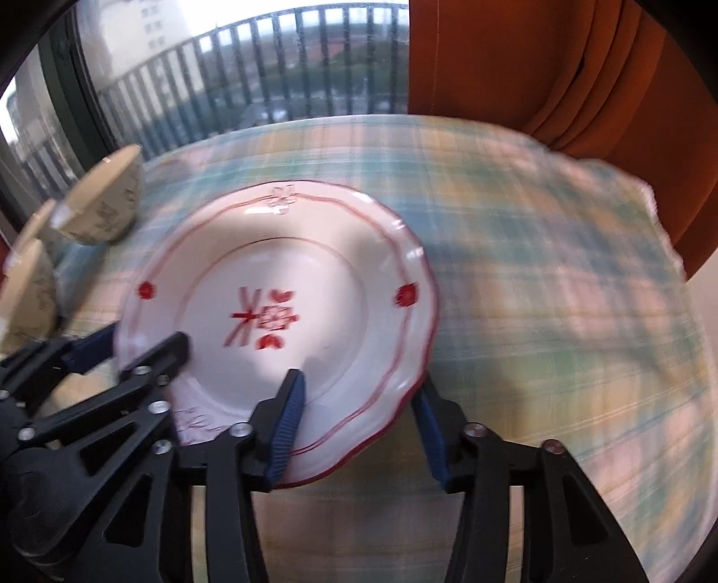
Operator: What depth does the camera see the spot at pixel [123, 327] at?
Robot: Estimated at 4.6 inches.
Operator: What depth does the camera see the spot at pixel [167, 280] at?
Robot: Estimated at 5.6 inches.
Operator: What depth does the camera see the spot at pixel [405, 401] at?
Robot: Estimated at 3.8 inches.
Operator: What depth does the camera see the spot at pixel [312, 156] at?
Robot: Estimated at 9.5 inches.
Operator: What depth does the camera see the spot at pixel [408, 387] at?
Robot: Estimated at 3.8 inches.
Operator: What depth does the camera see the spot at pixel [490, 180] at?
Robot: Estimated at 8.6 inches.
